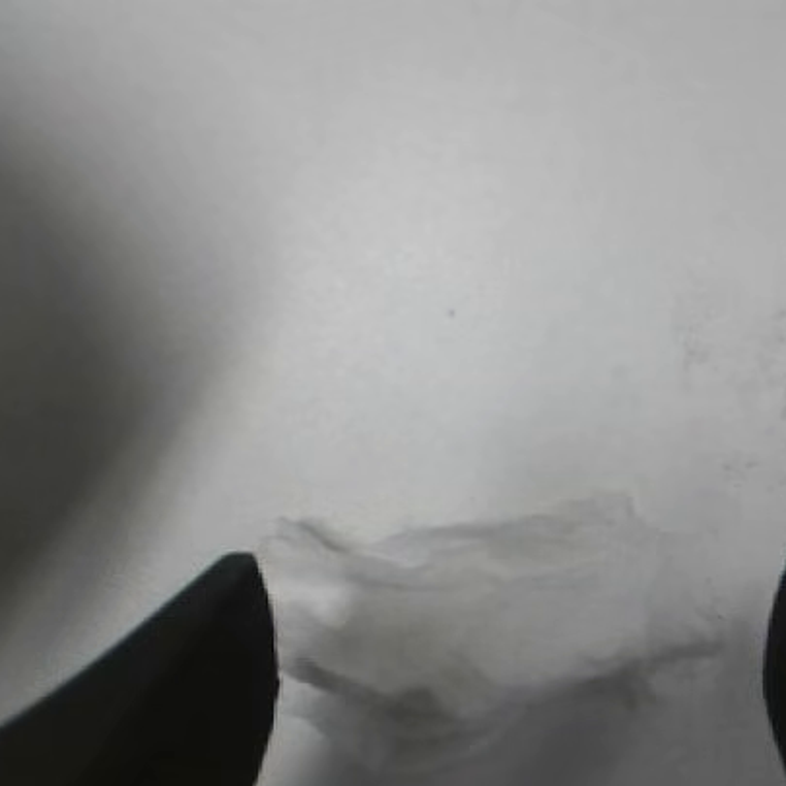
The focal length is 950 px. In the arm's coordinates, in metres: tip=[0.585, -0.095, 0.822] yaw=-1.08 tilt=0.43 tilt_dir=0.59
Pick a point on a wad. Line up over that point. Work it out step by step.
Wad: pixel (474, 622)
Going straight down, the gripper lands at: (533, 580)
Offset right in the picture ≈ -0.010 m
Offset up in the picture ≈ -0.006 m
Picture right, in the arm's axes = (cos(yaw), sin(yaw)) = (cos(-1.08), sin(-1.08)) = (0.471, -0.882)
Picture up, in the arm's axes = (-sin(yaw), cos(yaw)) = (0.882, 0.471)
Move = offset right × picture right + offset up × picture up = -0.010 × (0.471, -0.882) + (-0.006) × (0.882, 0.471) = (-0.010, 0.006) m
Goal = tip + move = (0.585, -0.095) + (-0.010, 0.006) = (0.575, -0.089) m
Distance to move = √((-0.010)² + 0.006²) = 0.012 m
Already lined up (within 0.02 m)? 0.012 < 0.02, so yes
